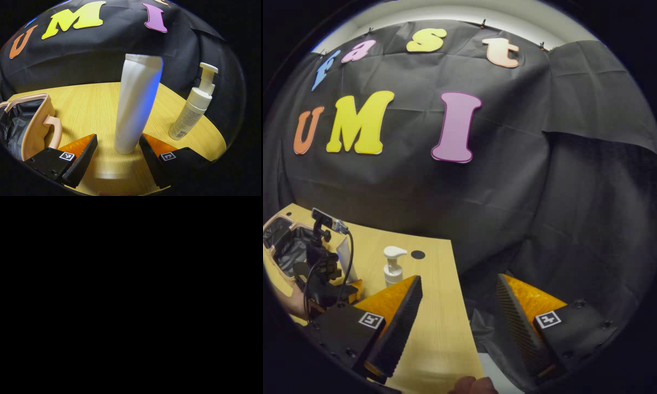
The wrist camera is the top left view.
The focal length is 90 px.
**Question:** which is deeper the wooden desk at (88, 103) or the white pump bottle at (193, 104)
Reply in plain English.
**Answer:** Of the wooden desk at (88, 103) and the white pump bottle at (193, 104), the camera is farther from the wooden desk.

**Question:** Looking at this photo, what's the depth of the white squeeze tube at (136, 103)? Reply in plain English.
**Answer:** The depth at the white squeeze tube at (136, 103) is 2.6 inches.

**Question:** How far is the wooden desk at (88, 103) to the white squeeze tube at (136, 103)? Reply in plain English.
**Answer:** The direct distance between the wooden desk at (88, 103) and the white squeeze tube at (136, 103) works out to 8.8 inches.

